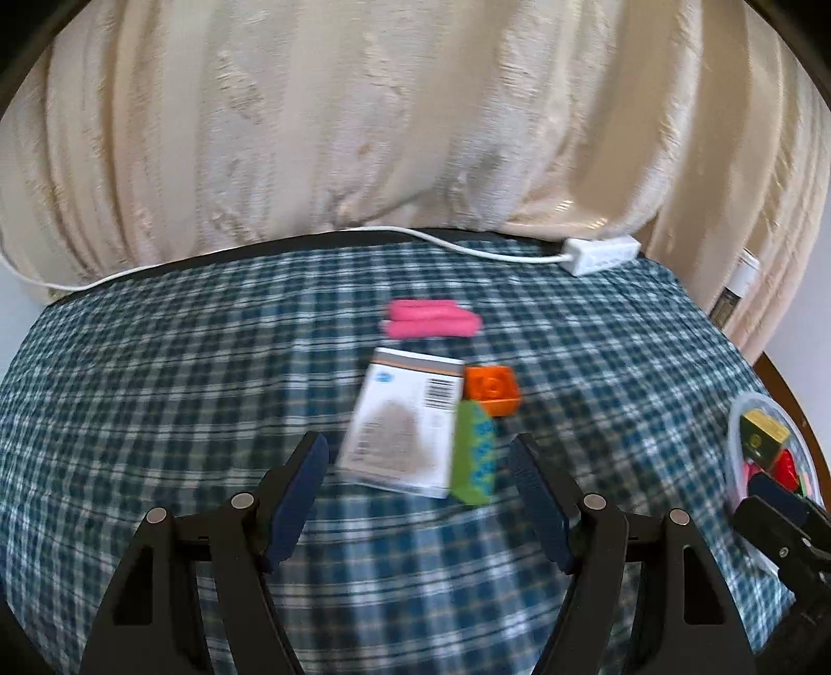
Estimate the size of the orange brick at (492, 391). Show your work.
Actual size ≈ 3.8 cm
Opposite edges: (491, 365), (493, 417)
Apparent size = sqrt((493 - 491)^2 + (417 - 365)^2) = 52 px
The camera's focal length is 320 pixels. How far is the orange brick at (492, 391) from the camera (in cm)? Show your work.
Depth = focal length * actual size / apparent size = 320 * 3.8 / 52 = 23.4 cm
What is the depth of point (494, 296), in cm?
32.9
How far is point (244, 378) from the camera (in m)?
0.23
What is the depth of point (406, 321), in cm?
26.7
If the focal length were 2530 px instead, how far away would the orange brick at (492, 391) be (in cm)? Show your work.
Depth = focal length * actual size / apparent size = 2530 * 3.8 / 52 = 184.9 cm
